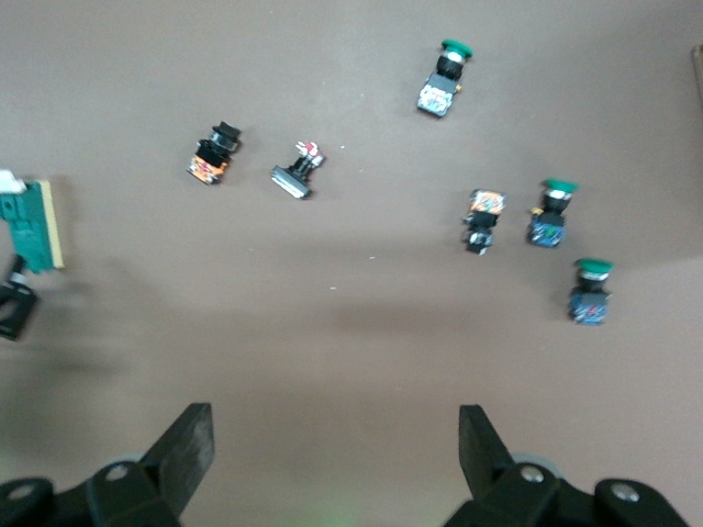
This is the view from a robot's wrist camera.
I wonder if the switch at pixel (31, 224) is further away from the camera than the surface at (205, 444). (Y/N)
Y.

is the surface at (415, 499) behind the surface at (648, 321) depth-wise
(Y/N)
Y.

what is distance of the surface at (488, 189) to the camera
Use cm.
52.5

